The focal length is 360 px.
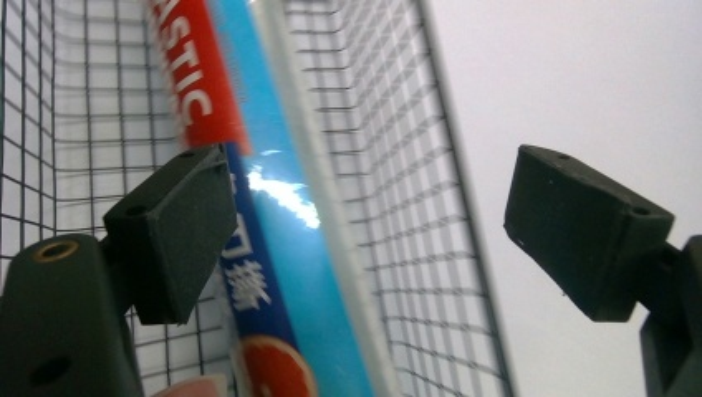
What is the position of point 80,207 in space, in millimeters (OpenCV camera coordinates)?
(-127, 5, 168)

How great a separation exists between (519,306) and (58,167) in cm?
25.7

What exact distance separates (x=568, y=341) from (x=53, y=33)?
13.20 inches

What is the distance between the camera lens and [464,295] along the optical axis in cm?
20.4

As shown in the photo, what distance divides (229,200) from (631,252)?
3.67 inches

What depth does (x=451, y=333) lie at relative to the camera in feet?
0.640

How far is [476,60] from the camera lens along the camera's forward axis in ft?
0.835

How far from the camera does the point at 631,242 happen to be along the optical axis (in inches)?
2.72

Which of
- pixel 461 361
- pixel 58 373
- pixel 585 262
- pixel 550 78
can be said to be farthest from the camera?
pixel 550 78

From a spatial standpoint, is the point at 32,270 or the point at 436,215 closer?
the point at 32,270

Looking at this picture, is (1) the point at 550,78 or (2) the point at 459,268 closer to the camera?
(2) the point at 459,268

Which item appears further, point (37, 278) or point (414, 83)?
point (414, 83)

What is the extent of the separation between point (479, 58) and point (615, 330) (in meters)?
0.207

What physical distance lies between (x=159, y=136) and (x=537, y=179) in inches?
7.00

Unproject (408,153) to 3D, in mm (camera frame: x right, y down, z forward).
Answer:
(35, -27, 215)

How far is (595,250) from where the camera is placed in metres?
0.074

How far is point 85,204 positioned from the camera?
0.169m

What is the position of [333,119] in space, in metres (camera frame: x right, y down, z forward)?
(-0.009, -0.044, 0.204)

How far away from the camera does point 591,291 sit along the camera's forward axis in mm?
75

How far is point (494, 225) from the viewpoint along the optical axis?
223 mm

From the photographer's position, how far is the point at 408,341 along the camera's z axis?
18.5 centimetres

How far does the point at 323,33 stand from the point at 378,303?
0.533 feet

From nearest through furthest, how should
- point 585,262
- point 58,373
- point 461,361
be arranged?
1. point 58,373
2. point 585,262
3. point 461,361
